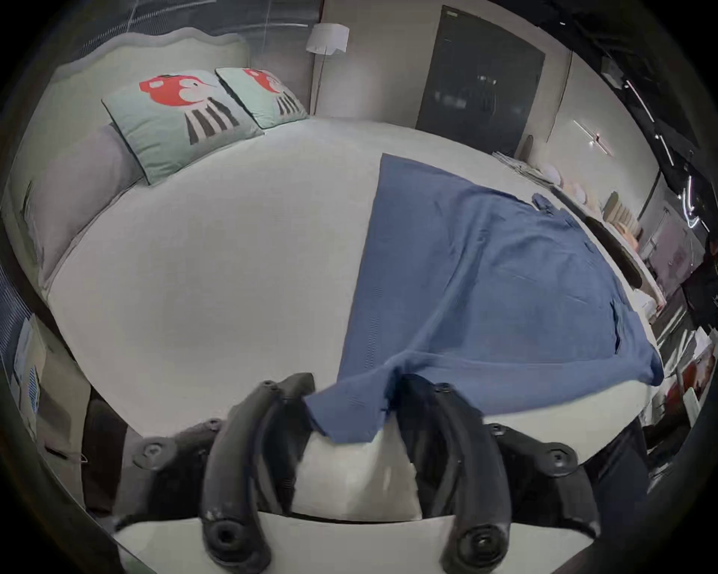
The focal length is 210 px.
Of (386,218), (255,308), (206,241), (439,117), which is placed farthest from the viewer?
(439,117)

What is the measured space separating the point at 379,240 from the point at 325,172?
0.19 meters

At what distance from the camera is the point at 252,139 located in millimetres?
483

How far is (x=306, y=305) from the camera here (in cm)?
15.4

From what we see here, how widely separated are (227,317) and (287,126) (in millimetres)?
862

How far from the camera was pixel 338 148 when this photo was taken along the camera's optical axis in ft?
1.39

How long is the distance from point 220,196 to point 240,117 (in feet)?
1.40

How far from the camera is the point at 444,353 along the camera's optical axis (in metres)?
0.15

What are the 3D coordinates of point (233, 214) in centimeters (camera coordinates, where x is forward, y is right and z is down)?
(21.1, -14.7, -8.4)

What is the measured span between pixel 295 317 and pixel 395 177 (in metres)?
0.29

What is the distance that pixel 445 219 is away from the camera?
25.7 cm

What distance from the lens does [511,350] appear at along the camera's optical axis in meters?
0.16

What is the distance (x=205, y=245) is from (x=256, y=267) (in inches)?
2.80

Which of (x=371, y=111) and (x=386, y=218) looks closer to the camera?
(x=386, y=218)

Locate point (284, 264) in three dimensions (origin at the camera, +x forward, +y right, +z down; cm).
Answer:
(17.5, -6.5, -2.0)

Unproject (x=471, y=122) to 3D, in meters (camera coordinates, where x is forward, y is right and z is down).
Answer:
(1.925, 1.429, -2.111)

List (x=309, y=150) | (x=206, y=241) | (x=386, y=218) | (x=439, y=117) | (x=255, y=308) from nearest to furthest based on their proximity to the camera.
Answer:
(x=255, y=308)
(x=206, y=241)
(x=386, y=218)
(x=309, y=150)
(x=439, y=117)

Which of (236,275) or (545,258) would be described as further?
(545,258)

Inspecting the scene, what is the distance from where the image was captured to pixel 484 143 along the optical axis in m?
2.10

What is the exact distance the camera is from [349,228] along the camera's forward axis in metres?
0.22

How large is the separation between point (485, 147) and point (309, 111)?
2312mm

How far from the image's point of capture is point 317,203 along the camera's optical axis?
0.24 m

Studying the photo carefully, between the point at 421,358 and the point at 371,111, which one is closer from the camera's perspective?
the point at 421,358
